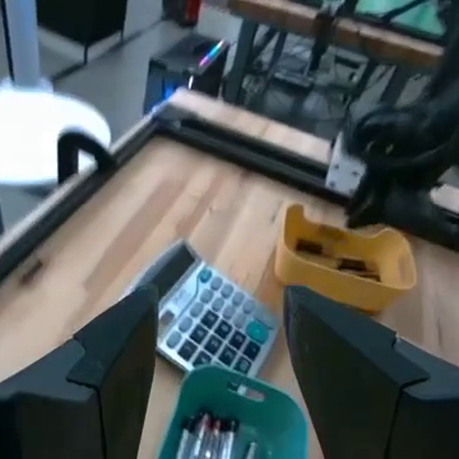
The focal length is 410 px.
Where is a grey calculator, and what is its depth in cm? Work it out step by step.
Pixel: (216, 323)
Opposite edges: (142, 273), (259, 367)
Size in pixels = sqrt((259 - 142)^2 + (367 - 273)^2) = 150 px
Actual size ≈ 14.7 cm
Depth = focal length * actual size / size in pixels = 410 * 14.7 / 150 = 40.2 cm
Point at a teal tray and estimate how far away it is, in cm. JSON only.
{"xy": [267, 409], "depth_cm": 34.4}
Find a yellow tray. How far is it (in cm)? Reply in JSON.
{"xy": [315, 244], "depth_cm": 54.2}
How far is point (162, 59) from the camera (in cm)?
174.5
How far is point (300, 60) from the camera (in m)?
2.87
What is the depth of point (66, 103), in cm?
109.9
